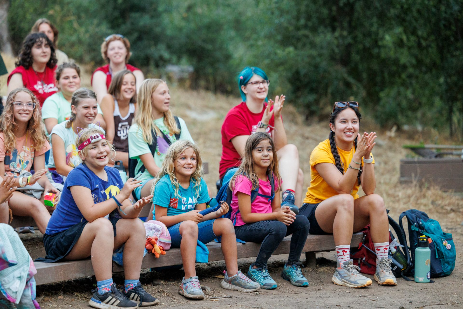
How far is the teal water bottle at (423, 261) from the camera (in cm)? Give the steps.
Endpoints: (422, 235), (422, 282)
Physical span ≈ 37.4 cm
Span in the image = 282 − 235 = 47 px
Focal length ≈ 920 px
Depth = focal length × physical span / span in the image = 920 × 37.4 / 47 = 732.1 cm
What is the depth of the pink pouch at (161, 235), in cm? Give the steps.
Endpoints: (143, 223), (171, 241)
Physical span ≈ 23.8 cm
Span in the image = √((171 − 143)² + (241 − 223)²) = 33 px
Depth = focal length × physical span / span in the image = 920 × 23.8 / 33 = 663.5 cm
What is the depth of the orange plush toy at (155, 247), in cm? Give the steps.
Endpoints: (147, 237), (159, 257)
Physical span ≈ 16.0 cm
Span in the image = √((159 − 147)² + (257 − 237)²) = 23 px
Depth = focal length × physical span / span in the image = 920 × 16.0 / 23 = 640.0 cm
